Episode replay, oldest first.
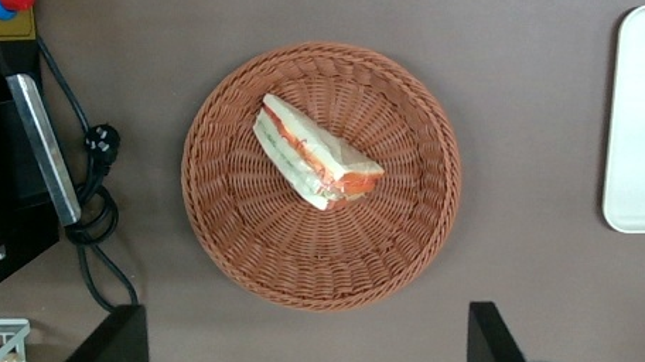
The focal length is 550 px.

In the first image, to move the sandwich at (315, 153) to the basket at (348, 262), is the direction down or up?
Down.
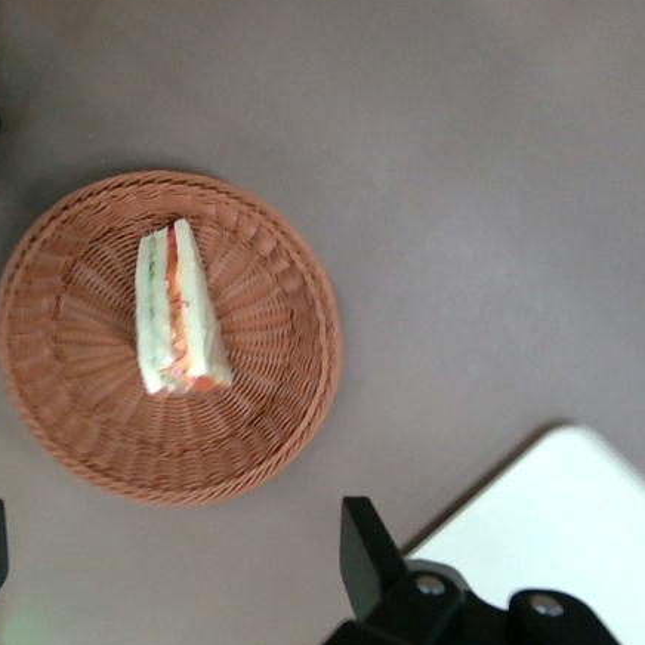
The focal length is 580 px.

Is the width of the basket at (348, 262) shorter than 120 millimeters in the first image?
No.
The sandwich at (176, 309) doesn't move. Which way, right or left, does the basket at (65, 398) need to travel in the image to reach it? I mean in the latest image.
Right.
